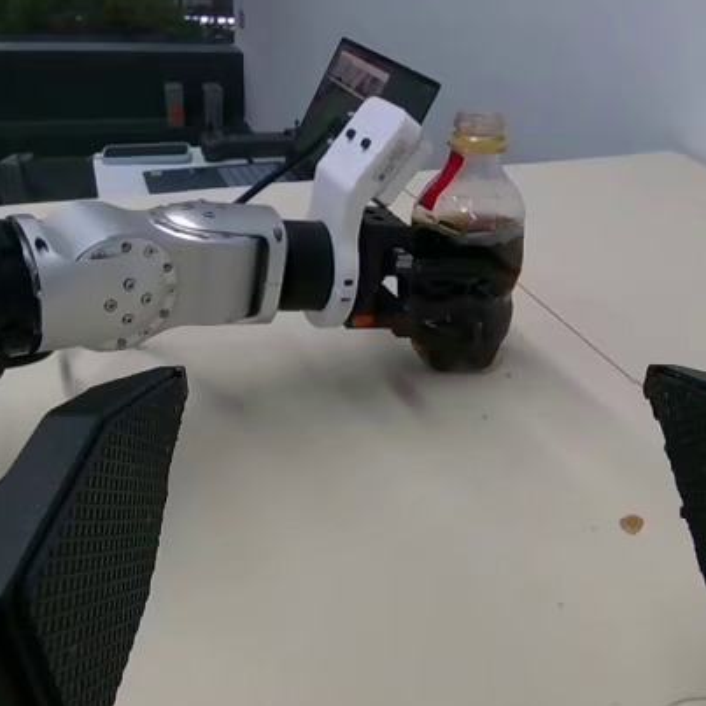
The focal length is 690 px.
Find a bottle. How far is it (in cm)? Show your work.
Pixel: (470, 216)
Edges: (462, 369), (472, 114)
Span in the image = sqrt((472 - 462)**2 + (369 - 114)**2) = 255 px
Real span ~ 14.7 cm
Depth = focal length * real span / span in the image = 690 * 14.7 / 255 = 39.8 cm
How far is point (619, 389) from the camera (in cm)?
41.9
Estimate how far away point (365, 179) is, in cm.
34.6
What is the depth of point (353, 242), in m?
0.356
